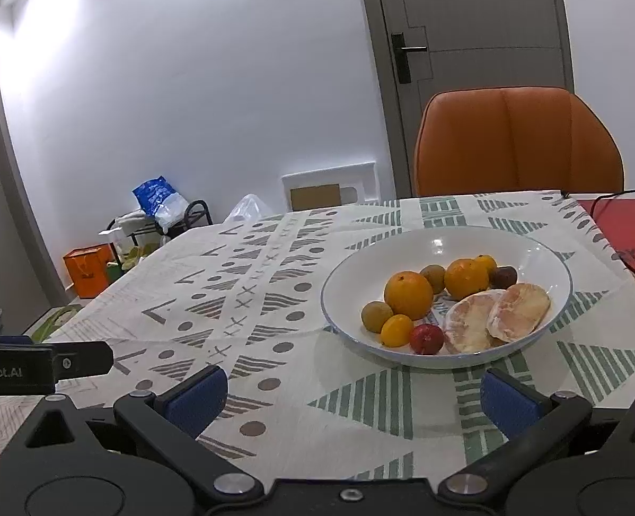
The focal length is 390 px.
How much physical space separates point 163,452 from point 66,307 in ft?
9.81

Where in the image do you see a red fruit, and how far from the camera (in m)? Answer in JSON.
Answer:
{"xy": [426, 339], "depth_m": 0.269}

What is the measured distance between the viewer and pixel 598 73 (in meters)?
1.12

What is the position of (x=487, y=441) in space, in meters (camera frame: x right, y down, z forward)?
(0.100, 0.109, 0.201)

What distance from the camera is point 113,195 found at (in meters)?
2.22

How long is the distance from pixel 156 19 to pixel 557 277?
2.20m

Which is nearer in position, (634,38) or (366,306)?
(366,306)

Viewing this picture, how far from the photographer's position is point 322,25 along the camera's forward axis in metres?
1.57

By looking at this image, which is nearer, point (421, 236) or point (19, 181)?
point (421, 236)

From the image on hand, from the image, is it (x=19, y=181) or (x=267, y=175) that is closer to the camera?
(x=267, y=175)

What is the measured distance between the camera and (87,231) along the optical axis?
7.867 feet

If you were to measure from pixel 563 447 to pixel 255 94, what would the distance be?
194.7 cm

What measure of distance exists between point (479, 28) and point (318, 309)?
1.62 meters

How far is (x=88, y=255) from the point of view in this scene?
2.29 metres

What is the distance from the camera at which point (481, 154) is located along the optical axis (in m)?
0.78

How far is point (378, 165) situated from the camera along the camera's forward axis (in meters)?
1.80

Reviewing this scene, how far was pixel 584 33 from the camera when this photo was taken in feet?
3.69

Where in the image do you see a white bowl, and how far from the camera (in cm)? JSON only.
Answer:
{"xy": [542, 254], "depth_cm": 31.2}

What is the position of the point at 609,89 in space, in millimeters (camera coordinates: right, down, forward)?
(1054, -644, 1063)
